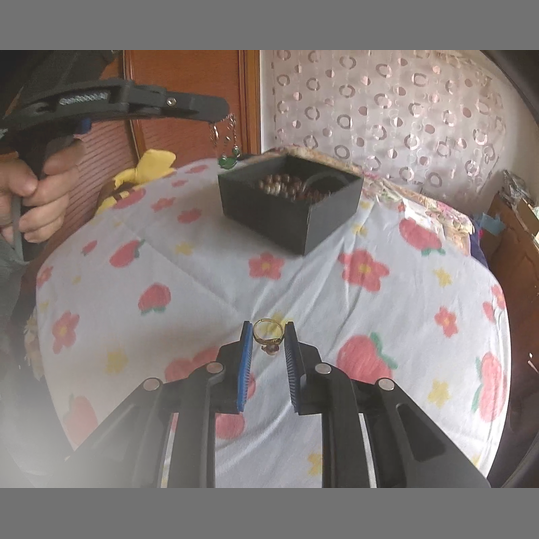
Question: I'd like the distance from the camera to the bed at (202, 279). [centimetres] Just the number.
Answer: 18.7

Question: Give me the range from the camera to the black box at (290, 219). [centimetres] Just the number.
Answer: 18.0

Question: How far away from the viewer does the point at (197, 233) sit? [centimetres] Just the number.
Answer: 23.4

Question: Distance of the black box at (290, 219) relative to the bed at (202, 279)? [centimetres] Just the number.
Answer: 9.8

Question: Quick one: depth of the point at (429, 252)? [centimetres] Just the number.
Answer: 21.5

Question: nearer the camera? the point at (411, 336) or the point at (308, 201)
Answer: point at (411, 336)

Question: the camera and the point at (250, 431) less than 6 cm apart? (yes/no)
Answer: No.

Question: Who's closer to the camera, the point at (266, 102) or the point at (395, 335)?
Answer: point at (395, 335)

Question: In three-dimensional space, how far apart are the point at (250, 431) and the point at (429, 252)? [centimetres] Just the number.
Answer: 28.5

